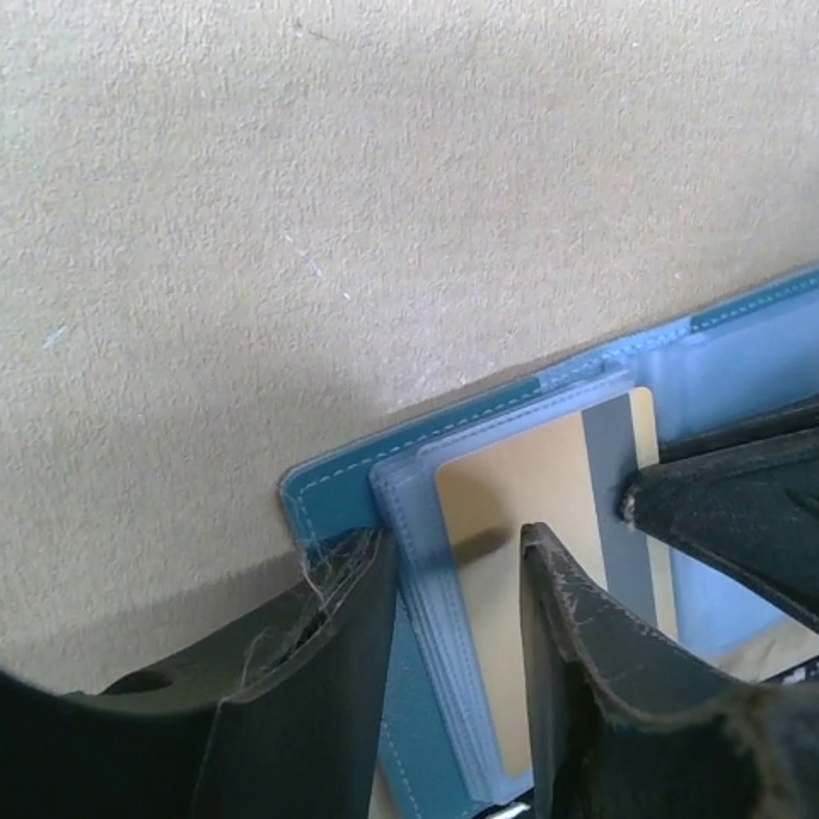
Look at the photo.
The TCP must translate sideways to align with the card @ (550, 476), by 2.0 cm to the right.
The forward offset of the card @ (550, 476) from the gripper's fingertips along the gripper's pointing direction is 1.9 cm.
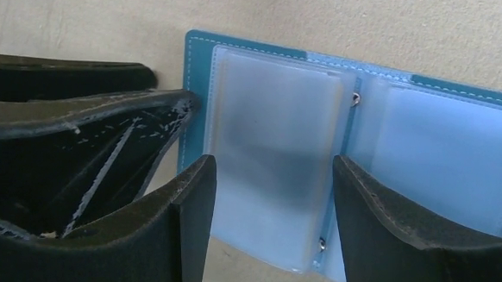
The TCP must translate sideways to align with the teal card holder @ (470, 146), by 7.4 cm to the right.
